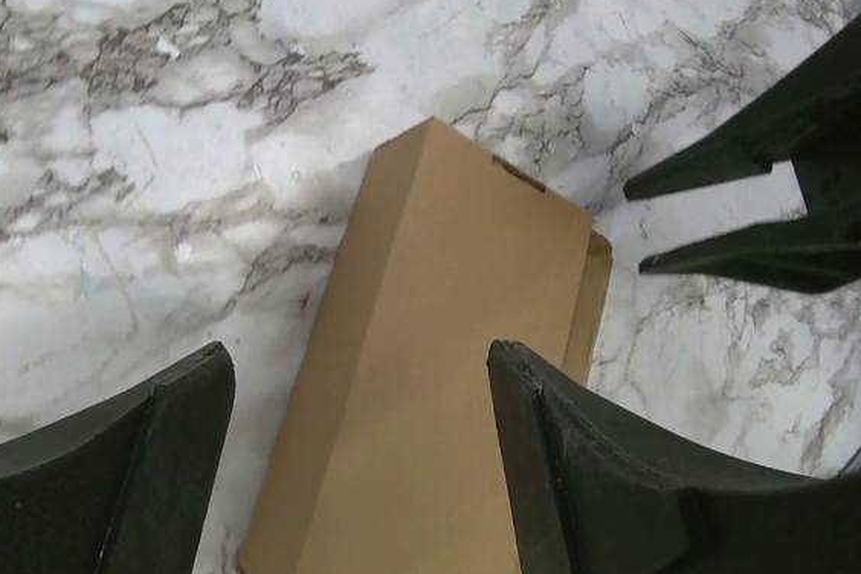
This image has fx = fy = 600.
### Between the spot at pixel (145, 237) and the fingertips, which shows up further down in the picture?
The fingertips.

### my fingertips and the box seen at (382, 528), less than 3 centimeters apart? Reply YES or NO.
NO.

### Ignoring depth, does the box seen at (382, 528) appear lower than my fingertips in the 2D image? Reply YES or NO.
YES.

